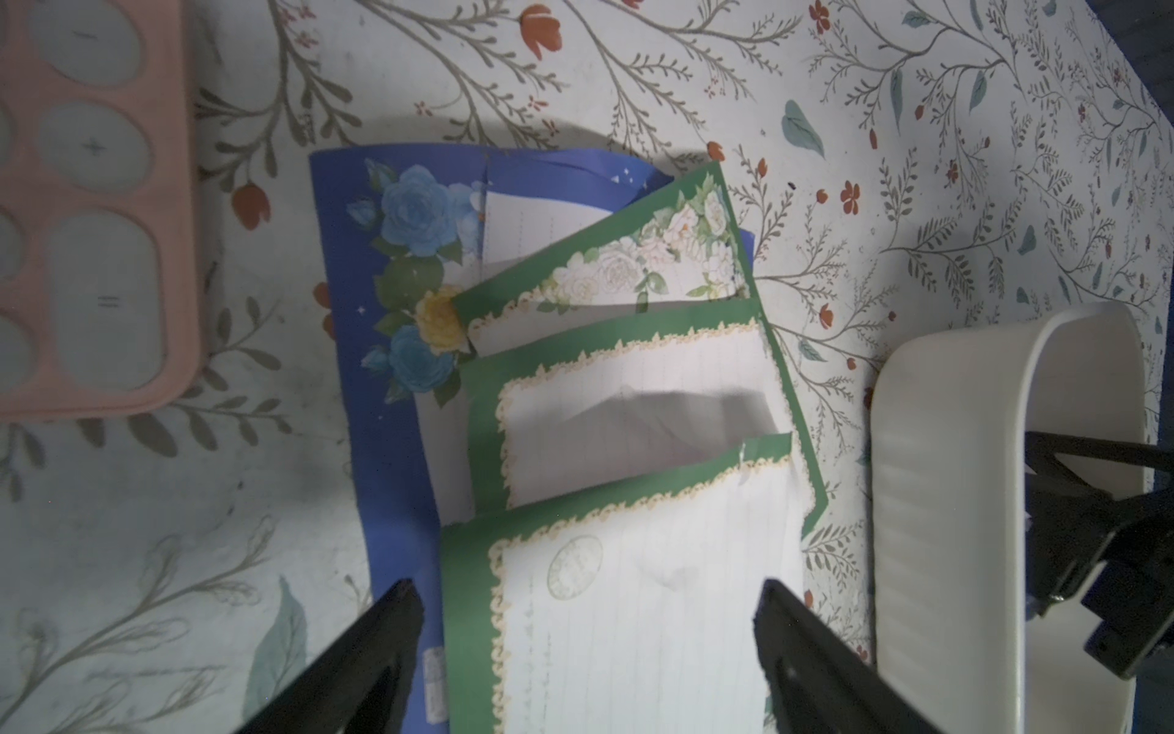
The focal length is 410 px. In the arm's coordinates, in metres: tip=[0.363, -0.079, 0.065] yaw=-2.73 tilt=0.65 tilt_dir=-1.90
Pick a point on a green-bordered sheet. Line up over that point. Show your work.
Green-bordered sheet: at (654, 258)
Going straight down, the gripper lands at: (548, 557)
Offset right in the picture ≈ 0.043 m
Offset up in the picture ≈ 0.085 m
Picture right, in the arm's axes = (cos(yaw), sin(yaw)) = (cos(-2.73), sin(-2.73)) = (-0.916, -0.400)
Picture up, in the arm's axes = (-sin(yaw), cos(yaw)) = (0.400, -0.916)
Move = offset right × picture right + offset up × picture up = 0.043 × (-0.916, -0.400) + 0.085 × (0.400, -0.916) = (-0.005, -0.095) m
Target = tip + move = (0.363, -0.079) + (-0.005, -0.095) = (0.358, -0.174) m
Distance to move = √((-0.005)² + (-0.095)²) = 0.095 m
Already lined up (within 0.02 m)? 0.095 ≥ 0.02, so no
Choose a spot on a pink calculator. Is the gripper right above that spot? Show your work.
Pink calculator: at (99, 284)
Going straight down, the gripper lands at: (548, 557)
Offset right in the picture ≈ -0.095 m
Offset up in the picture ≈ 0.067 m
Picture right, in the arm's axes = (cos(yaw), sin(yaw)) = (cos(-2.73), sin(-2.73)) = (-0.916, -0.400)
Picture up, in the arm's axes = (-sin(yaw), cos(yaw)) = (0.400, -0.916)
Move = offset right × picture right + offset up × picture up = -0.095 × (-0.916, -0.400) + 0.067 × (0.400, -0.916) = (0.114, -0.023) m
Target = tip + move = (0.363, -0.079) + (0.114, -0.023) = (0.477, -0.102) m
Distance to move = √(0.114² + (-0.023)²) = 0.116 m
Lined up (within 0.02 m)? 0.116 ≥ 0.02, so no
